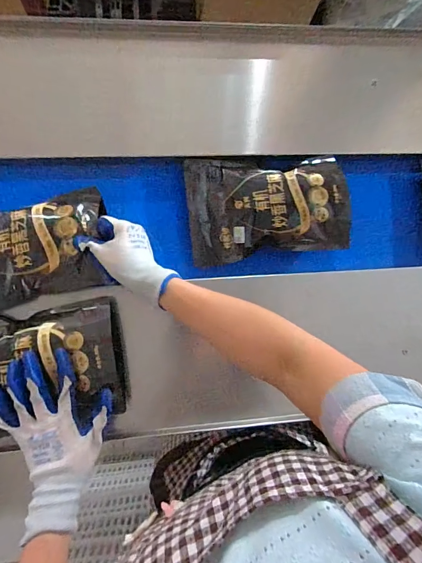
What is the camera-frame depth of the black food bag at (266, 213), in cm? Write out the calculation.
Edges: (187, 210), (351, 210)
Real size across the line of sight ~ 26.8 cm
Size in the image = 351 - 187 = 164 px
Focal length ~ 360 px
Depth = focal length * real size / size in the image = 360 * 26.8 / 164 = 58.8 cm
